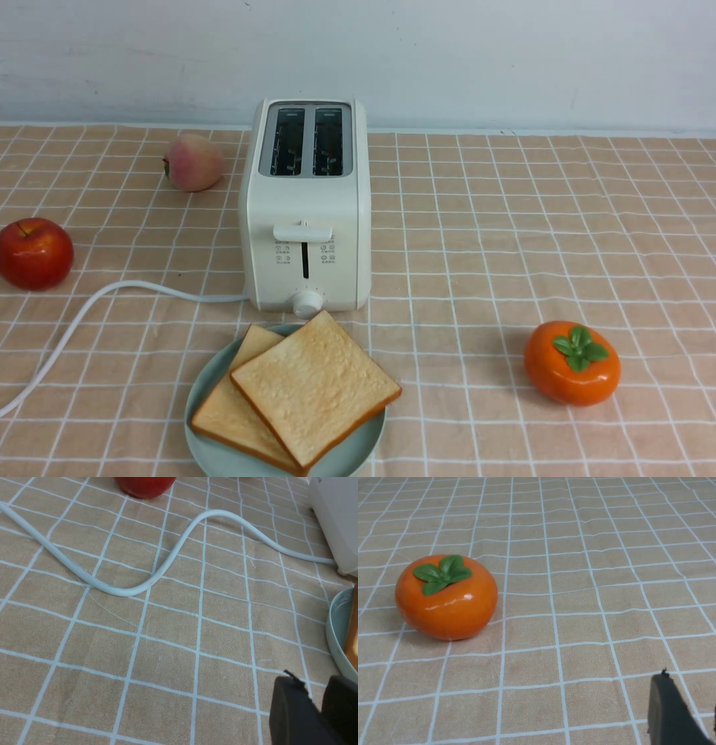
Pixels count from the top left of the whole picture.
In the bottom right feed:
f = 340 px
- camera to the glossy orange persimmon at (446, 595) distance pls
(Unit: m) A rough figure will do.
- 0.28 metres
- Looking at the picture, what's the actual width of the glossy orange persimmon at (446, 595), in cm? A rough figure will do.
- 8 centimetres
